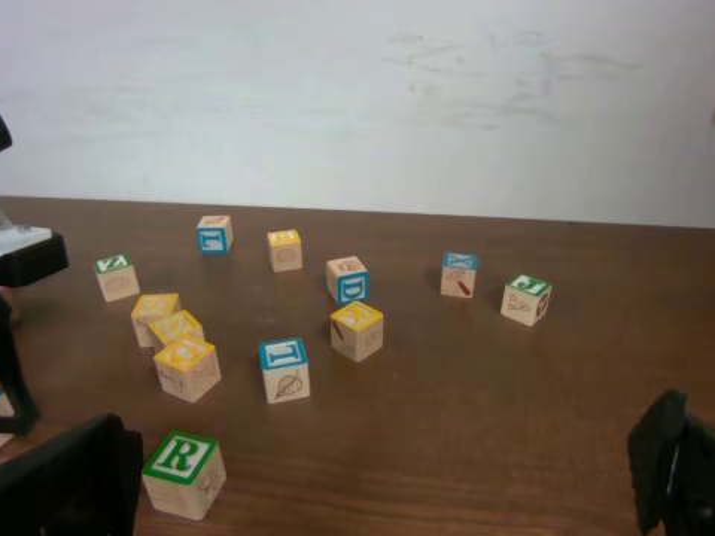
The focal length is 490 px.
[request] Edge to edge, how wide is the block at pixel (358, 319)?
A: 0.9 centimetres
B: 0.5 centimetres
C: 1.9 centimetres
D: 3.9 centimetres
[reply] D
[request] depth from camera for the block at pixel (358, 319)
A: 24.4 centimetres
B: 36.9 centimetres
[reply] B
